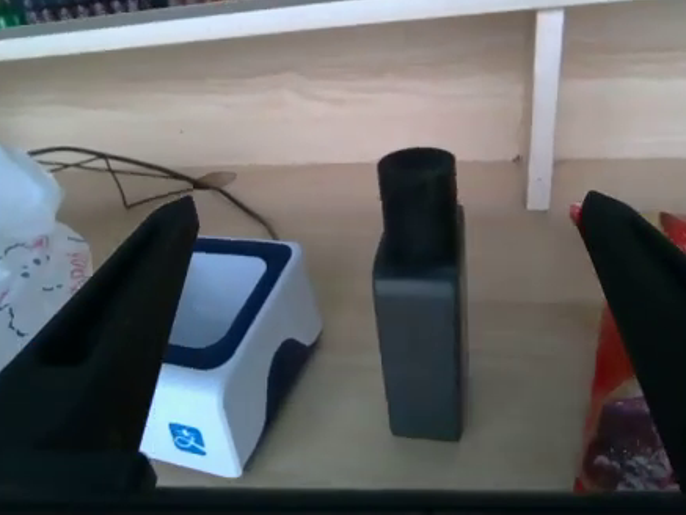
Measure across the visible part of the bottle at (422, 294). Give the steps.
Physical span ≈ 3.6 cm
Edges: (374, 295), (462, 294)
Span in the image = sqrt((462 - 374)^2 + (295 - 294)^2) = 88 px
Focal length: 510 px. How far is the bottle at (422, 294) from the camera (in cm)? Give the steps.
Depth = focal length * physical span / span in the image = 510 * 3.6 / 88 = 20.9 cm
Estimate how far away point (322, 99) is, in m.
0.532
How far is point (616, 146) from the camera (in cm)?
48.7
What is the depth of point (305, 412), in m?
0.313
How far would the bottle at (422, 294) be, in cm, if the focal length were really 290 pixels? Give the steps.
Depth = focal length * physical span / span in the image = 290 * 3.6 / 88 = 11.9 cm
